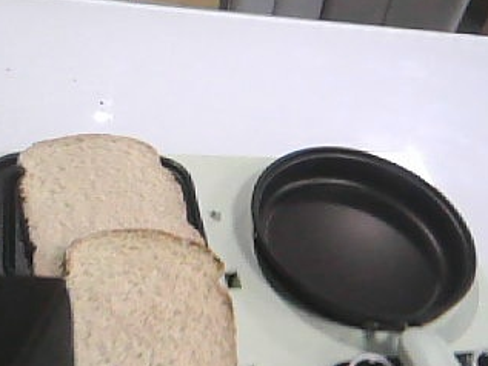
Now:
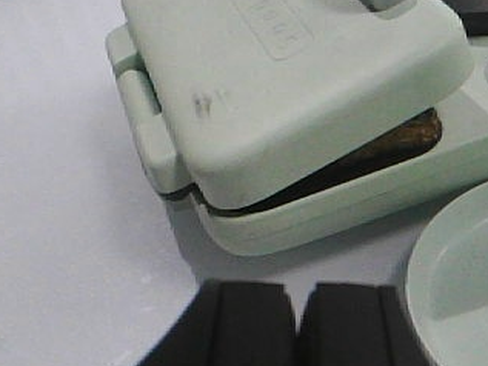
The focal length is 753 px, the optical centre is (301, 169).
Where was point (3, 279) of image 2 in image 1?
out of view
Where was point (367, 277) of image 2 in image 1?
out of view
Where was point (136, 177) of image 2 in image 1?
out of view
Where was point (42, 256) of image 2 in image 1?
out of view
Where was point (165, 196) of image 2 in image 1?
out of view
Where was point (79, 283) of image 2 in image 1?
out of view
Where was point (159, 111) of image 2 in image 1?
out of view
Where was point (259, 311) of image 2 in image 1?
on the gripper
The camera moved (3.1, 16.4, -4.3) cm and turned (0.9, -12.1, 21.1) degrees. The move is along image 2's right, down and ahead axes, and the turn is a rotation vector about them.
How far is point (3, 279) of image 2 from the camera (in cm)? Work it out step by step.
Same point in image 1: out of view, so can't triangulate
Estimated depth ~ 47.9 cm
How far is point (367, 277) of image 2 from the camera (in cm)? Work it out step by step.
Same point in image 1: out of view, so can't triangulate
Estimated depth ~ 43.0 cm
